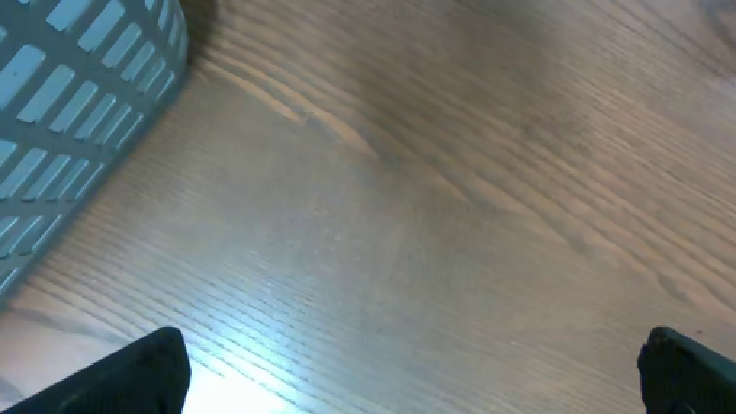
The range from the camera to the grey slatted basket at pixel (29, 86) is 185 millimeters.
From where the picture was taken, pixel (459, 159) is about 354 millimeters away.
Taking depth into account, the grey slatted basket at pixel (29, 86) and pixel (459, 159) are 259 millimeters apart.
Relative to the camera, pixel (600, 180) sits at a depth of 359 millimeters.
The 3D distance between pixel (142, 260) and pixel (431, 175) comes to 210 millimeters.
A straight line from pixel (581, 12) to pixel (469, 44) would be 102 millimeters long.
